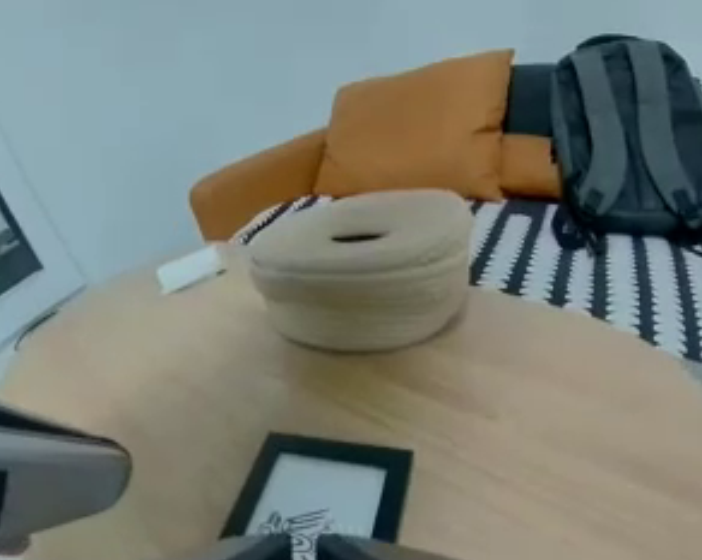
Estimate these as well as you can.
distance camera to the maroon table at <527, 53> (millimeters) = Not visible
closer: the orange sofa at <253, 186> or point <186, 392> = point <186, 392>
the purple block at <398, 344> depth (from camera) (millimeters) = Not in frame
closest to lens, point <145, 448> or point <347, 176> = point <145, 448>
